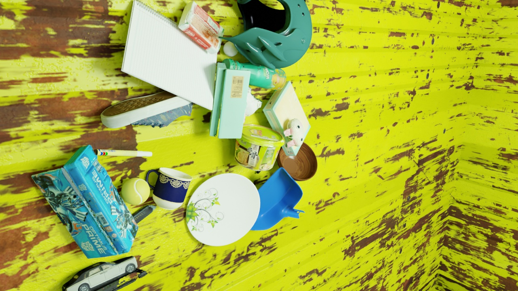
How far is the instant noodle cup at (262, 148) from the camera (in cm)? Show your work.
Opposite edges: (267, 127), (247, 168)
Physical span across the line of sight ≈ 13.2 cm
Span in pixels = √((267 - 247)² + (168 - 127)²) = 46 px
Focal length ≈ 370 px
Distance = focal length · physical span / span in pixels = 370 · 13.2 / 46 = 106.2 cm
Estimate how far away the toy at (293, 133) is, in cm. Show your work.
Opposite edges: (293, 118), (293, 146)
Physical span across the line of sight ≈ 8.5 cm
Span in pixels = 146 - 118 = 28 px
Distance = focal length · physical span / span in pixels = 370 · 8.5 / 28 = 112.3 cm
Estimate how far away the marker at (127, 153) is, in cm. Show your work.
Opposite edges: (95, 152), (152, 154)
Physical span across the line of sight ≈ 13.4 cm
Span in pixels = √((152 - 95)² + (154 - 152)²) = 57 px
Distance = focal length · physical span / span in pixels = 370 · 13.4 / 57 = 87.0 cm
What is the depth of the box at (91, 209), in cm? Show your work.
Opposite edges: (70, 158), (127, 252)
Physical span across the line of sight ≈ 24.5 cm
Span in pixels = √((127 - 70)² + (252 - 158)²) = 110 px
Distance = focal length · physical span / span in pixels = 370 · 24.5 / 110 = 82.4 cm
